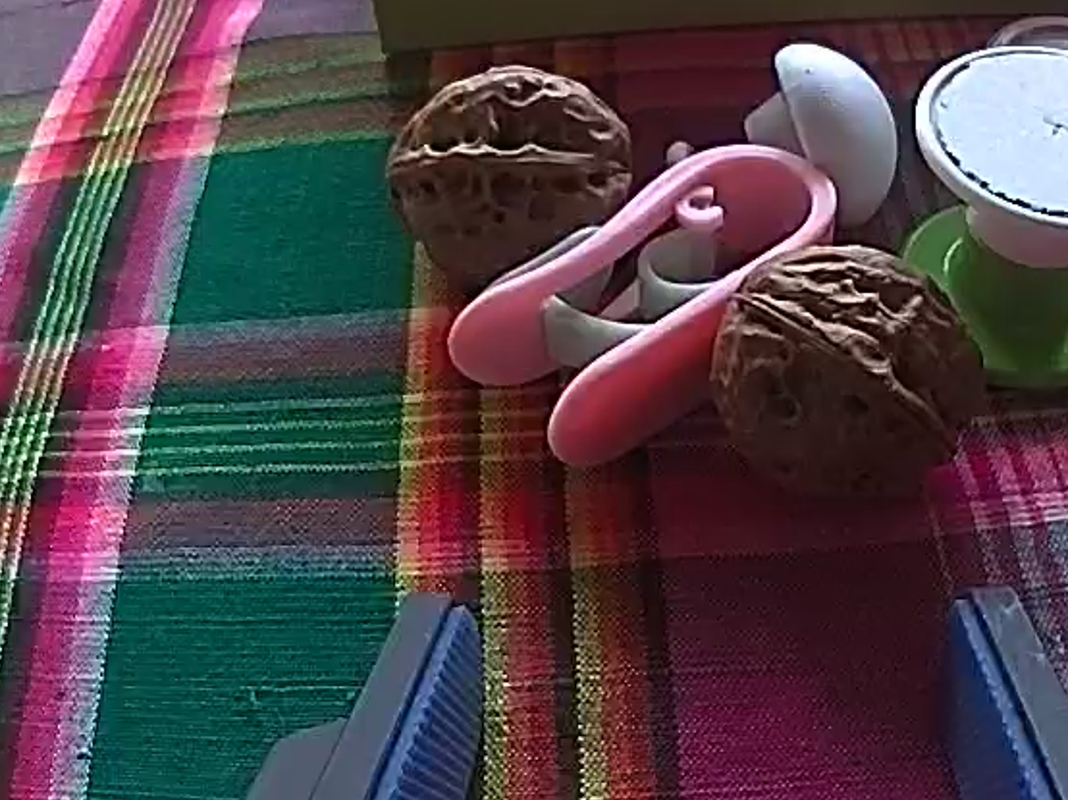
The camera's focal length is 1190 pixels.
Suppose the image is mirrored across its vertical midline. Is the walnut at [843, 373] then left or right of centre? Left
If this photo were rotated 180 degrees, would the walnut end up right of centre? No
